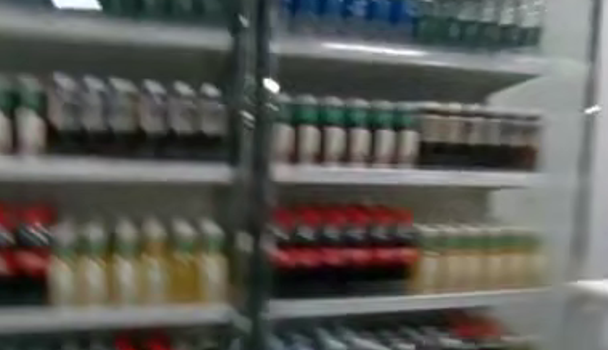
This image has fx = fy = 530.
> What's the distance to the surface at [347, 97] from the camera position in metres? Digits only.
1.73
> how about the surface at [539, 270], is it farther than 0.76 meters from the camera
Yes
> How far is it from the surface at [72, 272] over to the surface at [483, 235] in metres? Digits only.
1.14
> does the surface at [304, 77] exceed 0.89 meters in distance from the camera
Yes
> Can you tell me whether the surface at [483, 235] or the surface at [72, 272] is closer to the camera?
surface at [72, 272]
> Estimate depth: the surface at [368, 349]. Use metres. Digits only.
1.44
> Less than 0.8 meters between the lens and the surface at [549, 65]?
No
